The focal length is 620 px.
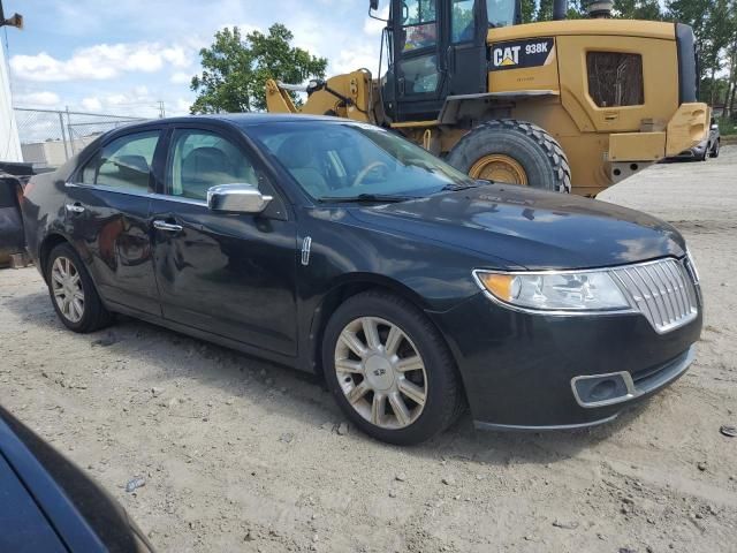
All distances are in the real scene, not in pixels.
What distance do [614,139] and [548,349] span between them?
5.49 metres

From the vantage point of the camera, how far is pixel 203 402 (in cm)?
360

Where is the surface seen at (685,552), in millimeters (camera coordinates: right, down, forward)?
(1148, 998, 2229)

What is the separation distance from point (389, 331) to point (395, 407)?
0.37 m

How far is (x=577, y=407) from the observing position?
264 cm

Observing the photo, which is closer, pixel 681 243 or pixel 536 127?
pixel 681 243

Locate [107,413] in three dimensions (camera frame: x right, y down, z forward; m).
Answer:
(-1.49, 0.78, 3.53)

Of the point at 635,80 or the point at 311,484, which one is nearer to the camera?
the point at 311,484

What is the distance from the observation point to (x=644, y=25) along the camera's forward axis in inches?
291

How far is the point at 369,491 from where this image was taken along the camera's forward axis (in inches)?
106

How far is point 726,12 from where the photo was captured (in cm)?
3738

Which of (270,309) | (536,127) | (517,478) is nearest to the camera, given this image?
(517,478)

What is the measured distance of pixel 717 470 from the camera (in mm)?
2699

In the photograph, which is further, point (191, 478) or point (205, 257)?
point (205, 257)

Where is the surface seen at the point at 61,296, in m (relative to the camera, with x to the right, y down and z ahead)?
(-2.48, 0.16, 4.98)

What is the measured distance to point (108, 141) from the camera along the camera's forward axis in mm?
4703

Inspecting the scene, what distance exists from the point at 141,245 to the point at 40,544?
10.3 feet

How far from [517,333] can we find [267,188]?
5.40ft

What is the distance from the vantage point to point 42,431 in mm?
3346

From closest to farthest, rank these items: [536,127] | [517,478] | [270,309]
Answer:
[517,478] → [270,309] → [536,127]

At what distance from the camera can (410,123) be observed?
28.1 ft

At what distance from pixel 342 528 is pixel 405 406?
2.27 ft

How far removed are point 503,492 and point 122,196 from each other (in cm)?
320
